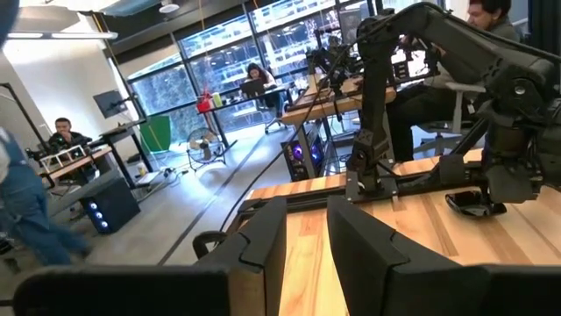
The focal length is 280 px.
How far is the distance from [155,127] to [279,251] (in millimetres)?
5316

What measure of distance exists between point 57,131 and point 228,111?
7.533ft

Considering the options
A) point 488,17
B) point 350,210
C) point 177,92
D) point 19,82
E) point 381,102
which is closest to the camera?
point 350,210

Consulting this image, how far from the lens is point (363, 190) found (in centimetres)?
72.8

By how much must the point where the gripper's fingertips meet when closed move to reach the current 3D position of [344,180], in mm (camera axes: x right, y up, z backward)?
(171, -38, -726)

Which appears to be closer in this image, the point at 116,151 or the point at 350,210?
the point at 350,210

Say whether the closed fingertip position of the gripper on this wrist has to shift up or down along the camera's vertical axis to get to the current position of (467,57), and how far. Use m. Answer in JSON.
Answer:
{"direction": "up", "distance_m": 0.178}

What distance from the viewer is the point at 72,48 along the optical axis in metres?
4.260

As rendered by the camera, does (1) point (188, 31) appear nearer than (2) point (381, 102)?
No

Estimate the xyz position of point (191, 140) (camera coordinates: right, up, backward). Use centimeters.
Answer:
(-140.6, 30.9, -439.9)

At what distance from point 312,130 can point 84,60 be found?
4024 mm

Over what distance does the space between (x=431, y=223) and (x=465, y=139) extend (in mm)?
207

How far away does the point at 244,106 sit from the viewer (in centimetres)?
459.8

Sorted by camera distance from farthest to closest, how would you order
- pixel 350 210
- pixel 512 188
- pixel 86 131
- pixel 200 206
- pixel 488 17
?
pixel 86 131, pixel 200 206, pixel 488 17, pixel 512 188, pixel 350 210

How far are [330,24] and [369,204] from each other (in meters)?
4.195

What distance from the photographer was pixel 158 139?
16.074 feet

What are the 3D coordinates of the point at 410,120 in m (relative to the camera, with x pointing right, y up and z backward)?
(0.968, 0.302, -2.131)

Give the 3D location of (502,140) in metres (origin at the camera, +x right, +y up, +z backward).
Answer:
(0.344, 0.032, -0.439)

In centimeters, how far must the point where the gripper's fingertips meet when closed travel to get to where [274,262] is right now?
4.1

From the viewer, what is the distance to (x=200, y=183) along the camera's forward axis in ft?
12.327

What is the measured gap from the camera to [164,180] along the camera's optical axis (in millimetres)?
4277

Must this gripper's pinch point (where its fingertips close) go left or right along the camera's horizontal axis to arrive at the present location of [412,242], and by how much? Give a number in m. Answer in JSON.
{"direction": "right", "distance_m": 0.021}

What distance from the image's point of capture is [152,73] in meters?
4.893

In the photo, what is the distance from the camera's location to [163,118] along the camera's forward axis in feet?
16.308

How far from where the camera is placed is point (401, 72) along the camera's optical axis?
205.0 cm

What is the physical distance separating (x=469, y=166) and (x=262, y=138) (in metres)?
4.492

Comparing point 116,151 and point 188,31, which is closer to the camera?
point 116,151
